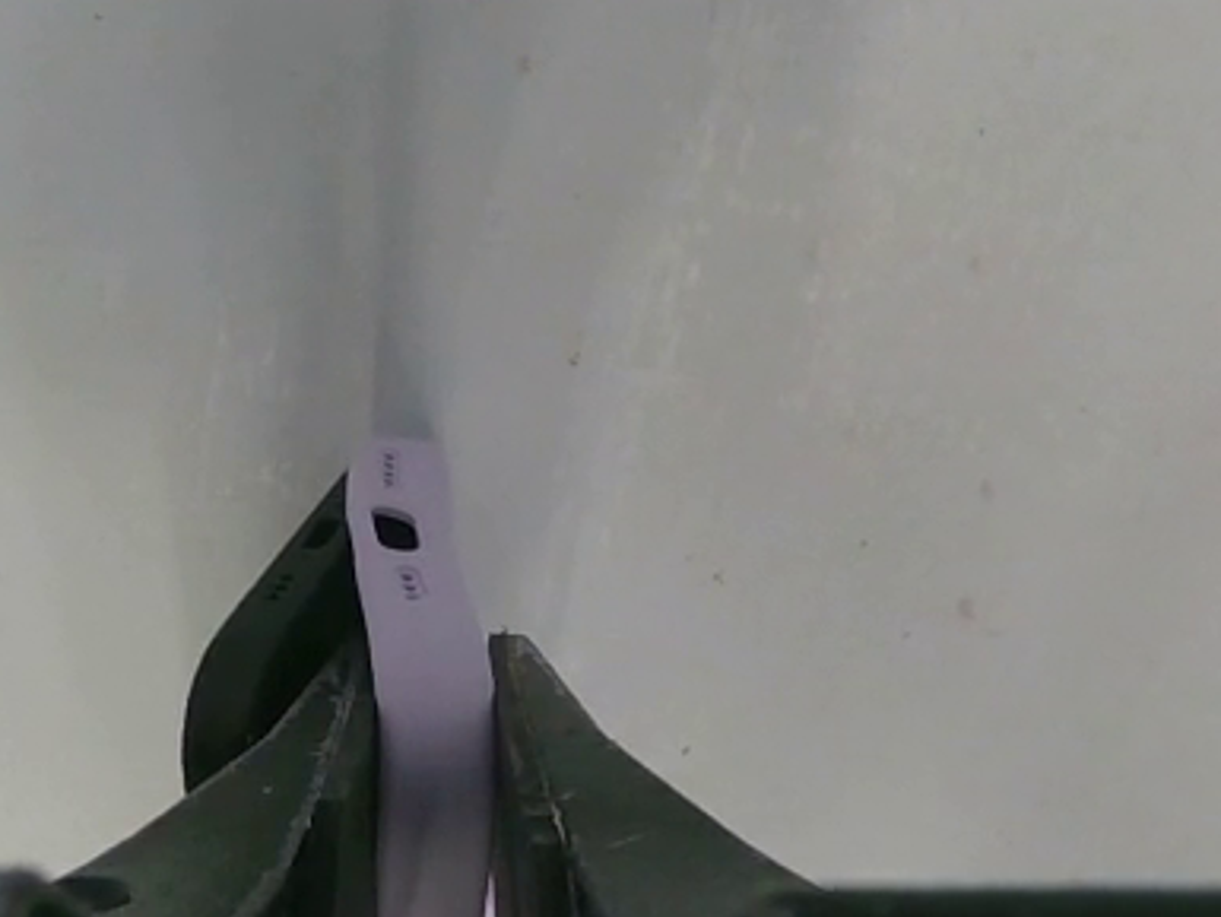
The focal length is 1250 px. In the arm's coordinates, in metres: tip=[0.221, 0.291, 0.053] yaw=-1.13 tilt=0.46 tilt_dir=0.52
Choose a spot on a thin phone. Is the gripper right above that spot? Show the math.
Thin phone: at (426, 540)
Going straight down, the gripper lands at: (432, 659)
Gap right in the image ≈ -0.001 m
Gap up in the image ≈ 0.010 m
Image right, in the arm's axes = (cos(yaw), sin(yaw)) = (cos(-1.13), sin(-1.13)) = (0.427, -0.904)
Image up, in the arm's axes = (-sin(yaw), cos(yaw)) = (0.904, 0.427)
Move = gap right × image right + gap up × image up = -0.001 × (0.427, -0.904) + 0.010 × (0.904, 0.427) = (0.009, 0.005) m
New position = tip + move = (0.221, 0.291) + (0.009, 0.005) = (0.230, 0.296) m
Distance to move = √(0.009² + 0.005²) = 0.010 m
Lined up (within 0.02 m)? 0.010 < 0.02, so yes
